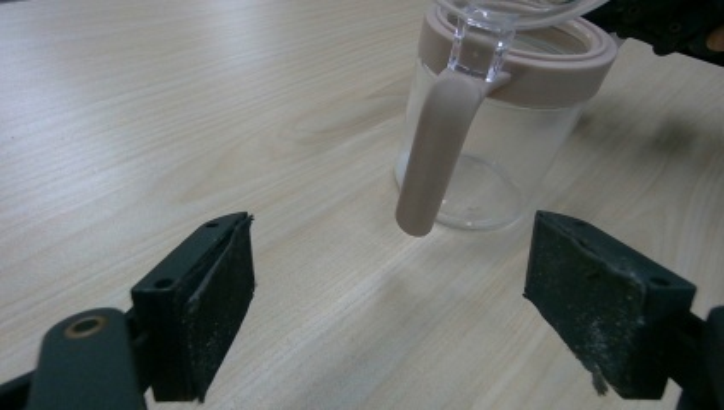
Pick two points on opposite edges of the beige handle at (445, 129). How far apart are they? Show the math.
True size ≈ 6.6 cm
Edges: (397, 222), (472, 78)
Size in pixels = √((472 - 397)² + (222 - 78)²) = 162 px
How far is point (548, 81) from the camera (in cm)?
13.4
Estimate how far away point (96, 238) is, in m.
0.17
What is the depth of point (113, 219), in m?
0.18
